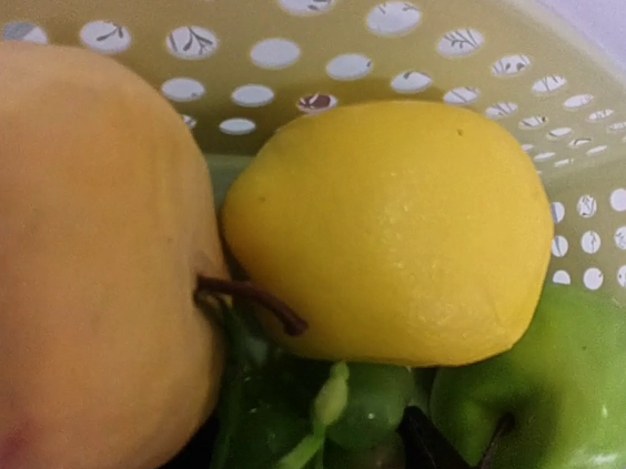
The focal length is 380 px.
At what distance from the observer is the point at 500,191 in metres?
0.066

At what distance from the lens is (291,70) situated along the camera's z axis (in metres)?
0.068

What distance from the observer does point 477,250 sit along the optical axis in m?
0.064

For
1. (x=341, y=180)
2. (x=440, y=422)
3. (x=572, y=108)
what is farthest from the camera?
(x=440, y=422)

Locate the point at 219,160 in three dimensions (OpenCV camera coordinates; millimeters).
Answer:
(-26, -21, 102)

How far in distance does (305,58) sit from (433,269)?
44 mm

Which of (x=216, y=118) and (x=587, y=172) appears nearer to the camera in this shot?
(x=216, y=118)

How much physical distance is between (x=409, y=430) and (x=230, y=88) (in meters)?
0.085

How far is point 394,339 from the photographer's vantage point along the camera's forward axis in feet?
0.213

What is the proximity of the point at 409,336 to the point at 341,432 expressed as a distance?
25 mm

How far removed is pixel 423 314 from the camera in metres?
0.063

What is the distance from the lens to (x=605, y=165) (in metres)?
0.115

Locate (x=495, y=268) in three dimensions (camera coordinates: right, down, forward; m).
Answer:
(0.035, 0.007, 0.066)

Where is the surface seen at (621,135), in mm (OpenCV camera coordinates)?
(103, -33, 94)

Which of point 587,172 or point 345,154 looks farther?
point 587,172

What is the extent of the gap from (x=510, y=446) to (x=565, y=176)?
10.8cm

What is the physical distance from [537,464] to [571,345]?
32 millimetres

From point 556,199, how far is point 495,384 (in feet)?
0.303

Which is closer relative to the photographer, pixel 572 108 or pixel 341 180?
pixel 341 180

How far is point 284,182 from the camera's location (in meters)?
0.063

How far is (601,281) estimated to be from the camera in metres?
0.120

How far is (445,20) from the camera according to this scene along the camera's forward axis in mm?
54

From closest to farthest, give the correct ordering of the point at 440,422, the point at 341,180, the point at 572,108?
the point at 341,180
the point at 572,108
the point at 440,422
